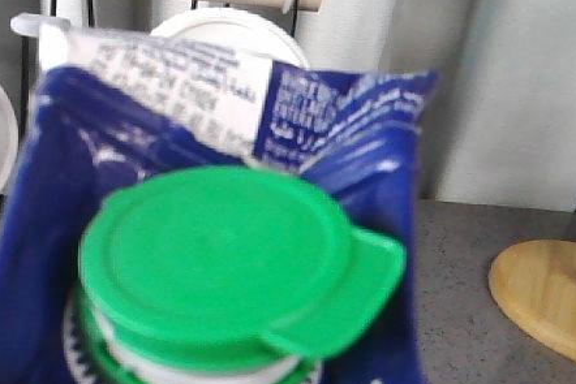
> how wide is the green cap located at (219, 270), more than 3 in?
no
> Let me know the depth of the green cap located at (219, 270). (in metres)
Its depth is about 0.066 m.
